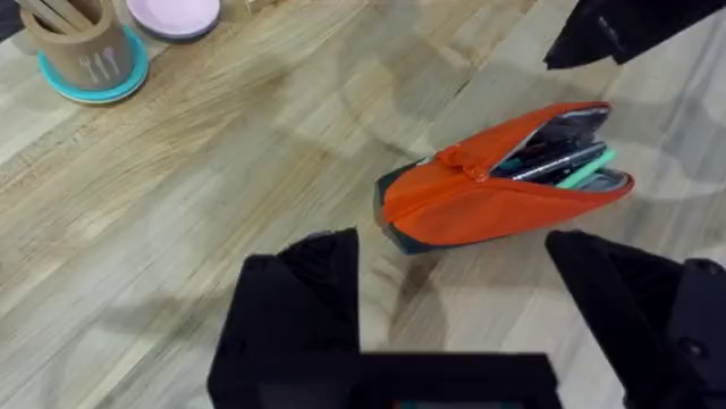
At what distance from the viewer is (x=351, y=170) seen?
0.389 m

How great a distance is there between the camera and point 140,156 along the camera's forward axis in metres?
0.345

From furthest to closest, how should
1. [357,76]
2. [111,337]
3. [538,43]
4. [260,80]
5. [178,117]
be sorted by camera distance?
[538,43], [357,76], [260,80], [178,117], [111,337]

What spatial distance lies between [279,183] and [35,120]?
199 millimetres

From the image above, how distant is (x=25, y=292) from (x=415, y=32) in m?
0.426

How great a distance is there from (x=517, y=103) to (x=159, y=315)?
0.411 m

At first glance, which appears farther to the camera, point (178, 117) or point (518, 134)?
point (178, 117)

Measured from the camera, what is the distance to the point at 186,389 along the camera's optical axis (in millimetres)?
305

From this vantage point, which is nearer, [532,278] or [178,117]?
[178,117]

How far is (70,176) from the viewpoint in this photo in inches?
12.88

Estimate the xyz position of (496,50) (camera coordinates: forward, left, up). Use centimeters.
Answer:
(47.7, -15.8, 18.2)

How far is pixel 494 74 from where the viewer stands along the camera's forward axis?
46.6 cm

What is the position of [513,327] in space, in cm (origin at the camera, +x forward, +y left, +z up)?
(38.3, -14.2, -11.0)

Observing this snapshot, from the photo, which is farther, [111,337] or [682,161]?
[682,161]

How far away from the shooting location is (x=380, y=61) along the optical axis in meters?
0.433

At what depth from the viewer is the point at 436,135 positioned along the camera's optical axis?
0.423 metres

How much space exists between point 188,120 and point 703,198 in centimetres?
57.8

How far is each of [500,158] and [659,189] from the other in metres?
0.292

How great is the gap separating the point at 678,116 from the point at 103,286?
65.6cm

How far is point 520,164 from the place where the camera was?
0.383 meters

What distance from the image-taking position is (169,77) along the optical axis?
0.371m

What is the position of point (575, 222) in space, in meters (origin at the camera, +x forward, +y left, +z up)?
(0.435, -0.227, -0.014)

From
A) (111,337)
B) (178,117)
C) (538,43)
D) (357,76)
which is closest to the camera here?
(111,337)
